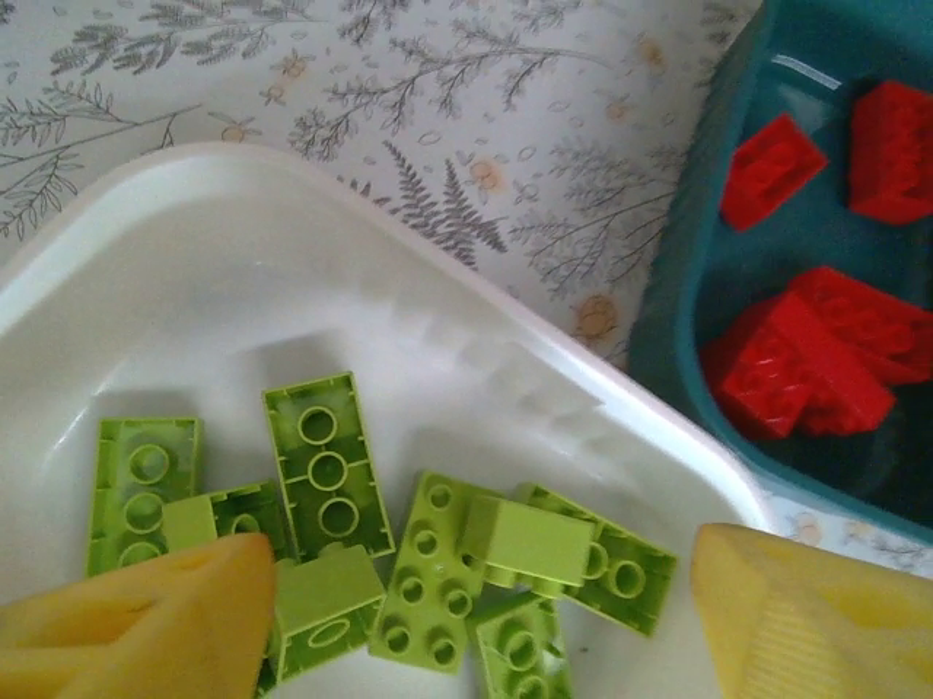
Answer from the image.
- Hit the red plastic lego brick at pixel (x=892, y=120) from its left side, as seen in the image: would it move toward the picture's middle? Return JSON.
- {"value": "no"}
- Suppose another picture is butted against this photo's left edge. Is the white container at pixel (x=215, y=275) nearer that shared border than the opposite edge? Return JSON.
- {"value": "yes"}
